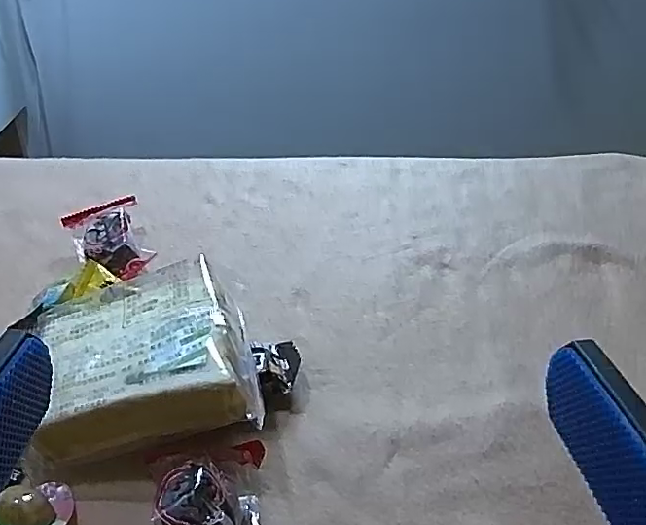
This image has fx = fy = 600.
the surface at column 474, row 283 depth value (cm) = 36.6
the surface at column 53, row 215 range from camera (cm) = 42.9
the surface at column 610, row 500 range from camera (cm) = 8.5
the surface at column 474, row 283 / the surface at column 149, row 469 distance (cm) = 21.9
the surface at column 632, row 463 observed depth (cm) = 8.0
